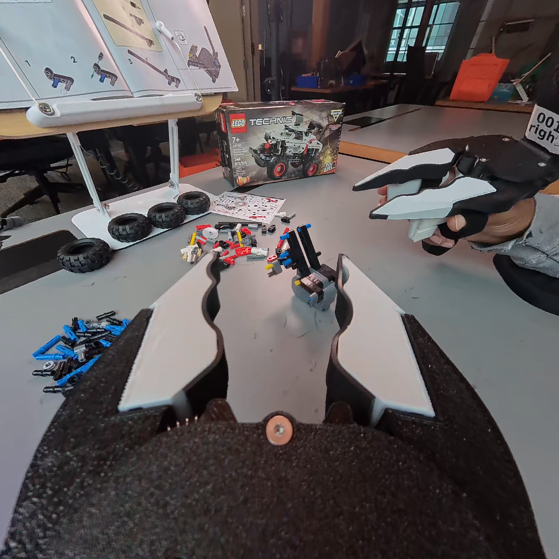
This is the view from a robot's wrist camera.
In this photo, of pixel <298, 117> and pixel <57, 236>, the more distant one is pixel <298, 117>.
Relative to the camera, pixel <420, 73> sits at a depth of 2.927 meters.
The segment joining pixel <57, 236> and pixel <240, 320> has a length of 0.341 meters.
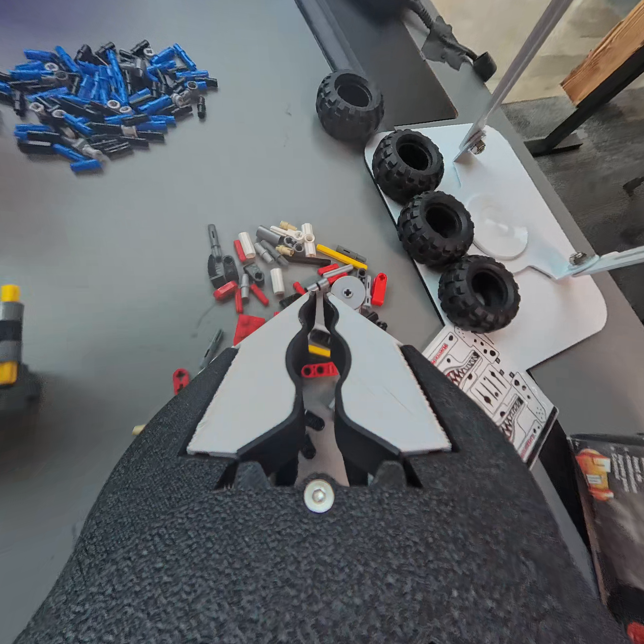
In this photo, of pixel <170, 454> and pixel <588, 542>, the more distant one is pixel <588, 542>.
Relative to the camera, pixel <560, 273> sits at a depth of 0.232 meters.
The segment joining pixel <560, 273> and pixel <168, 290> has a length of 0.306 meters.
